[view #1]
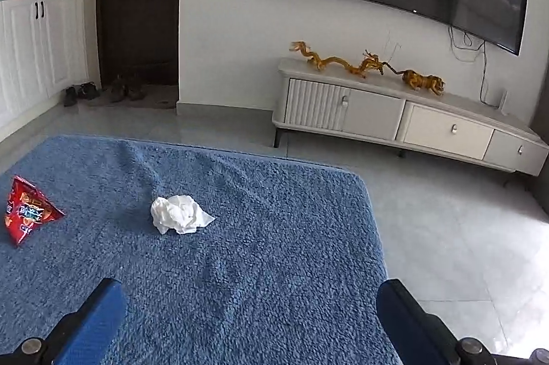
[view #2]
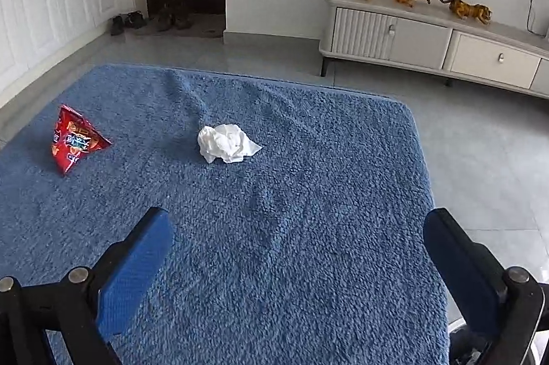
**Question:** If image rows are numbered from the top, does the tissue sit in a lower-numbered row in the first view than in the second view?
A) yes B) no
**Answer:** B) no

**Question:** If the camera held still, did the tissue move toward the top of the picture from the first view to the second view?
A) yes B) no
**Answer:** A) yes

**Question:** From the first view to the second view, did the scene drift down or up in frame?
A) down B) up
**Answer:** B) up

